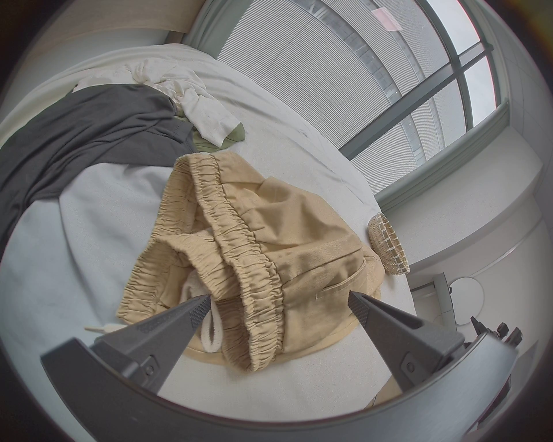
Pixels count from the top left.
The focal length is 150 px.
how far apart the surface at (238, 131) and the surface at (251, 138)
Measure in inches. Return JSON.
=> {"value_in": 2}
Depth estimate for the surface at (174, 101), please. Measure in inches. Return JSON.
=> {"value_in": 7}
What's the camera's distance to the surface at (265, 119) in inches? Return JSON.
=> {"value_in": 17}
Is the surface at (238, 131) nearer to the camera than the surface at (265, 256), or the other way round? Return JSON.
=> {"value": "surface at (265, 256)"}
Out of the surface at (403, 161) and the surface at (191, 162), which one is the farther away? Return JSON.
=> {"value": "surface at (403, 161)"}
